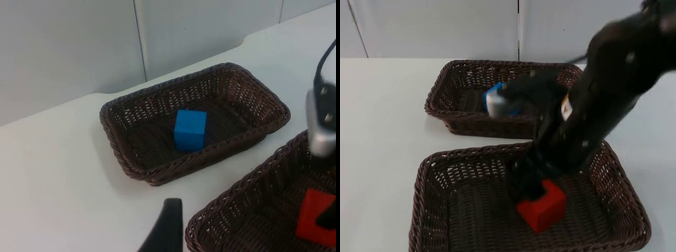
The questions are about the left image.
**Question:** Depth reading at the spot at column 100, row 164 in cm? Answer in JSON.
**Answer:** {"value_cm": 56.7}

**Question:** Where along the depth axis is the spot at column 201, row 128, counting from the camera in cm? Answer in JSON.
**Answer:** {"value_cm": 52.1}

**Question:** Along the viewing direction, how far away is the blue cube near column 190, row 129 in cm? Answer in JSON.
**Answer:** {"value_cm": 52.1}

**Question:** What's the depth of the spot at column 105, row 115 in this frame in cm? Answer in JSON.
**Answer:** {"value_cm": 55.4}

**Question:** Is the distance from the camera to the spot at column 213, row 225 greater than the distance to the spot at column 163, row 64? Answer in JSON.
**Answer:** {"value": false}

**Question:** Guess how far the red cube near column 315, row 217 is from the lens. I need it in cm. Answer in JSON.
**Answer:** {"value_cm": 41.1}

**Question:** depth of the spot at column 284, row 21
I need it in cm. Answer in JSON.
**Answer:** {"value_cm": 87.1}

